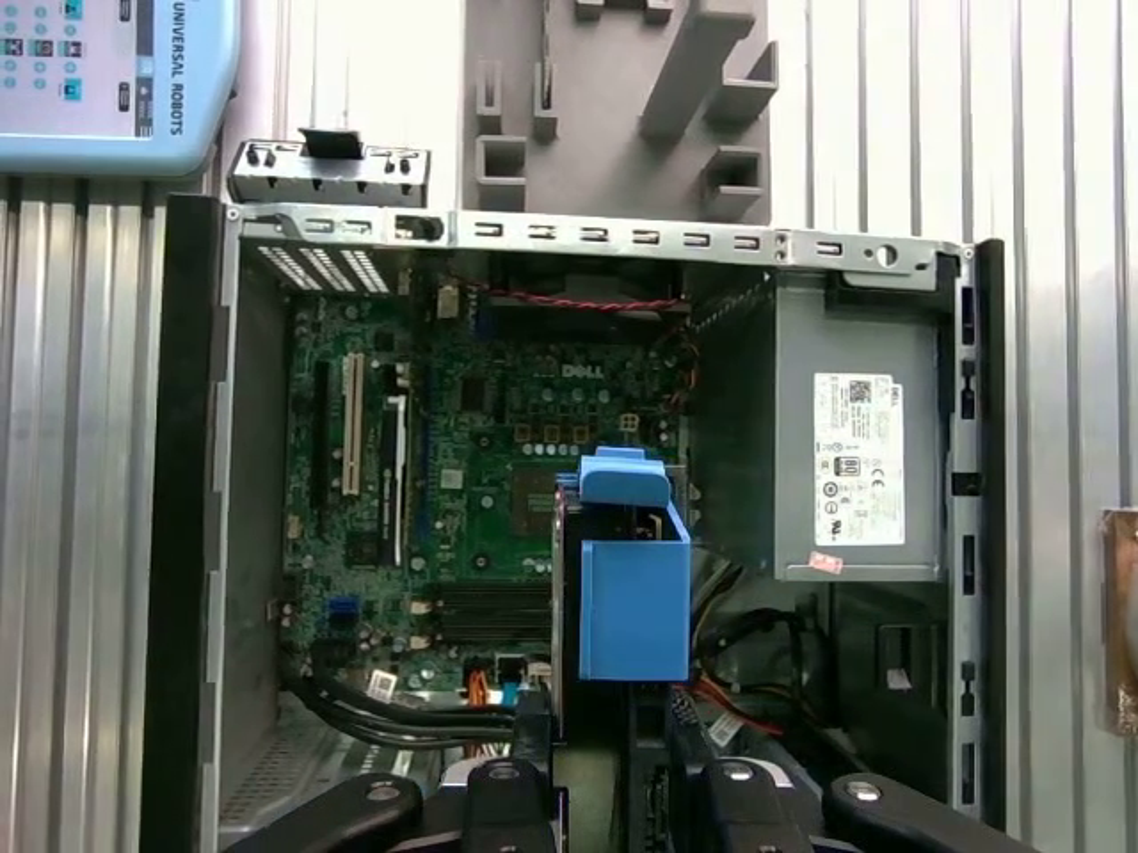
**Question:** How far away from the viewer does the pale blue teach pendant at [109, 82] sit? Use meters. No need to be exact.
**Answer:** Estimated at 0.42 meters.

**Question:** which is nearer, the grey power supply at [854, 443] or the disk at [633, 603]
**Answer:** The disk.

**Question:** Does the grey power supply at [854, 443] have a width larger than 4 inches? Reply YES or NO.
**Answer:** YES

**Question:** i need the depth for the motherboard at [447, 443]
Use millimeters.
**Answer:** I'd say 438 millimeters.

